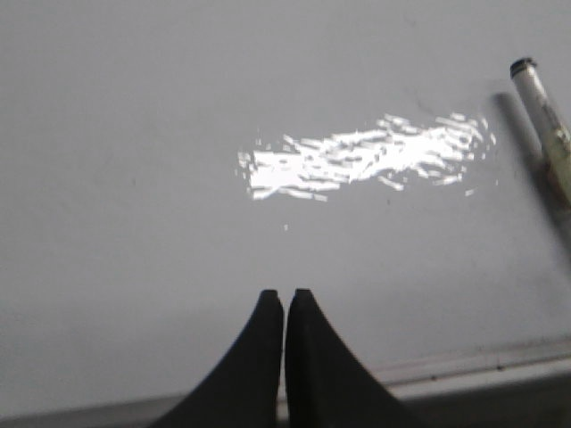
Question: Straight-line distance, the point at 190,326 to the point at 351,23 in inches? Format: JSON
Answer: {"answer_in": 8.3}

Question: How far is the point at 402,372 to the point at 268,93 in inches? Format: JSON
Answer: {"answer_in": 6.6}

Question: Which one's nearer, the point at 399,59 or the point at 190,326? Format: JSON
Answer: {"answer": "point at 190,326"}

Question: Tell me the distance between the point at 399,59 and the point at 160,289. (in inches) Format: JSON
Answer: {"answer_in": 7.8}

